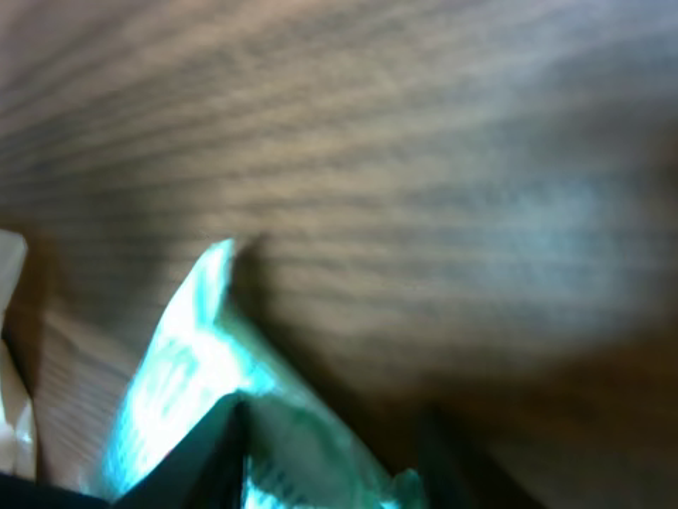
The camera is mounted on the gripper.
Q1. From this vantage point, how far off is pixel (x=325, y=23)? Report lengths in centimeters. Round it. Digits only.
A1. 10

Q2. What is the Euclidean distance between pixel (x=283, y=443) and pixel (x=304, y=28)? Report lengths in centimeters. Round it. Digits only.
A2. 9

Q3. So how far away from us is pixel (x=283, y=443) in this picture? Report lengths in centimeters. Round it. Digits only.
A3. 10

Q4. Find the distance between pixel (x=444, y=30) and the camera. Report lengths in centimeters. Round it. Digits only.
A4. 8

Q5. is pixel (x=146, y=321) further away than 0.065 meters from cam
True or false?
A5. true

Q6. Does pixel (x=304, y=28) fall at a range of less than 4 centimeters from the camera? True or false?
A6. false

